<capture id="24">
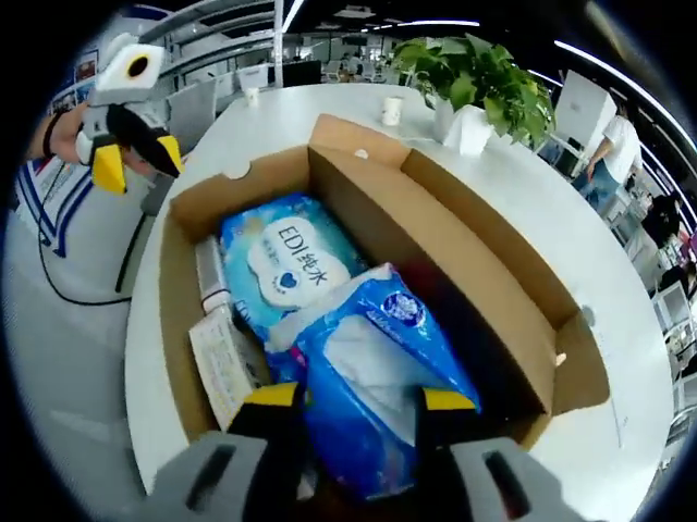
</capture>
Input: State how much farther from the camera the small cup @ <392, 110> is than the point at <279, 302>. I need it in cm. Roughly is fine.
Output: 29
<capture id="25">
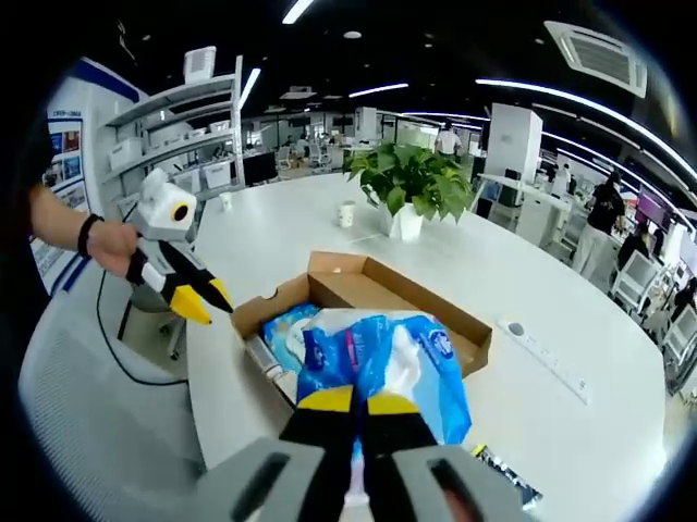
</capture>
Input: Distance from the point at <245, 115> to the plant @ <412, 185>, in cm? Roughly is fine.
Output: 638
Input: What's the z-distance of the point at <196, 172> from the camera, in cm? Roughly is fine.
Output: 153
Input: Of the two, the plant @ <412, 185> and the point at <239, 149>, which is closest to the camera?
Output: plant @ <412, 185>
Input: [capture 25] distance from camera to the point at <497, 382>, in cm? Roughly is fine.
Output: 30
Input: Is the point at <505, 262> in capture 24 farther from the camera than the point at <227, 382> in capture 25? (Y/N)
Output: N.
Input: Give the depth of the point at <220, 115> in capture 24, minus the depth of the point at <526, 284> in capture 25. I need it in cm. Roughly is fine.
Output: 9
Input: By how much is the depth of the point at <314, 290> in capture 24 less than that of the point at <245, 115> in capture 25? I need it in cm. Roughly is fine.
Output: 417
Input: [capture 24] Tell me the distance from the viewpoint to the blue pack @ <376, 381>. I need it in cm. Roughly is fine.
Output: 10
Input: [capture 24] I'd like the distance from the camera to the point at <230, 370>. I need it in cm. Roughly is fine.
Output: 10
